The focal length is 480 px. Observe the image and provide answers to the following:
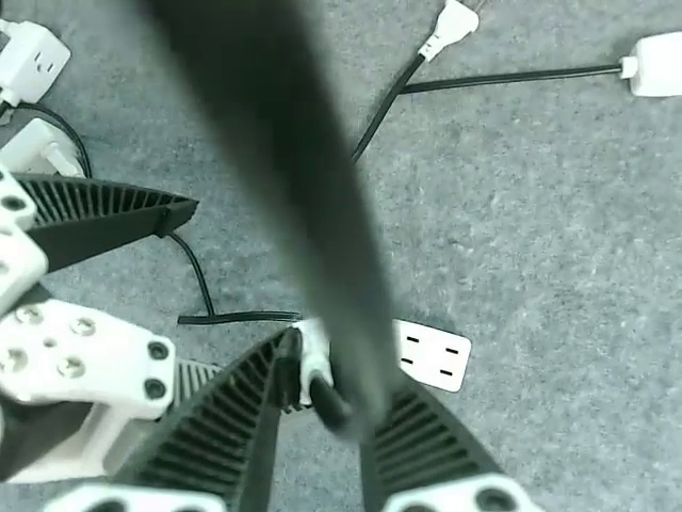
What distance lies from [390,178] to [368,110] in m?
0.05

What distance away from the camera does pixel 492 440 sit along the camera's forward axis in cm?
26.4

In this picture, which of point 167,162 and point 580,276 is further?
point 167,162

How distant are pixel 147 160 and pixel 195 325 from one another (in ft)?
0.39

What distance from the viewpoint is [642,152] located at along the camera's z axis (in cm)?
27.4

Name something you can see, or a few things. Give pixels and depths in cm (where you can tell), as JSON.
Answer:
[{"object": "socket", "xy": [432, 353], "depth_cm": 25.8}, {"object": "blurred black cable", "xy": [288, 181]}]

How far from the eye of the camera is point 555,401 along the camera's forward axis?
261 millimetres

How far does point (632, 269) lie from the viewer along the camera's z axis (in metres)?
0.27

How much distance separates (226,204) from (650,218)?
9.89 inches

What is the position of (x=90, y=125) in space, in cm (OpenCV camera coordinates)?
(-18.5, -9.2, 33.8)

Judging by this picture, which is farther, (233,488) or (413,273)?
(413,273)

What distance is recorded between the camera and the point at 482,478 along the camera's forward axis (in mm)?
79

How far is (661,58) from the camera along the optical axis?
26.1 centimetres

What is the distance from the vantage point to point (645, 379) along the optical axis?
0.26m

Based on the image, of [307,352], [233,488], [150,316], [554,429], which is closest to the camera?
[233,488]

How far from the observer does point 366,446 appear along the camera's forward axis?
9.3 centimetres

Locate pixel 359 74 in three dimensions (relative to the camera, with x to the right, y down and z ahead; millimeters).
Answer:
(4, -117, 309)

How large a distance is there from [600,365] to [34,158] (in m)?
0.37
